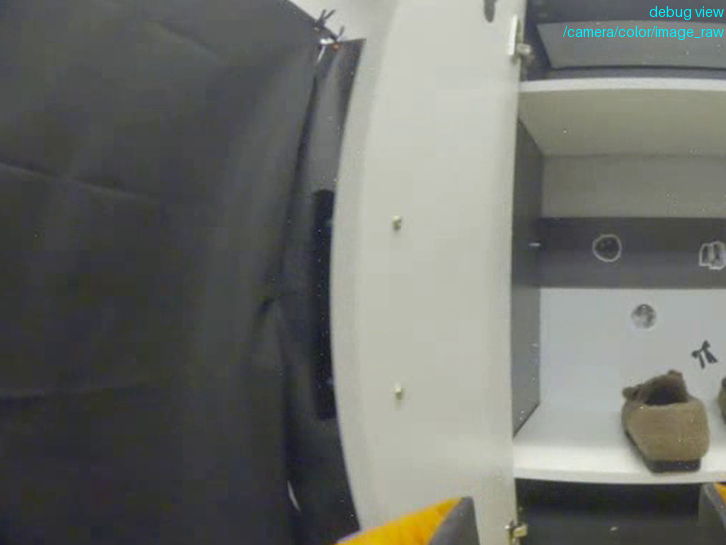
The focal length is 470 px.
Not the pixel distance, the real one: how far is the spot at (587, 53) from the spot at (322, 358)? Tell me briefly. About 95.7 centimetres.
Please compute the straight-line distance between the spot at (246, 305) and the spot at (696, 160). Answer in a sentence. I get 104.0 centimetres.
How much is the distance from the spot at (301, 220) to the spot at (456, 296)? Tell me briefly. Estimated: 93.5 centimetres.
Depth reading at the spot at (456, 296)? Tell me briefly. 34.2 centimetres from the camera.
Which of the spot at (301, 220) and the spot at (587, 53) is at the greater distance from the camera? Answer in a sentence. I think the spot at (301, 220).
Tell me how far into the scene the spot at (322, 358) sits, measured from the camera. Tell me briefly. Maybe 115.5 centimetres.
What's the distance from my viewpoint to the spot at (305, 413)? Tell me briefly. Somewhere near 116.1 centimetres.
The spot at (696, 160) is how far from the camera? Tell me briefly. Depth: 54.4 centimetres.
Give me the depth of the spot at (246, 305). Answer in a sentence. It's 114.9 centimetres away.
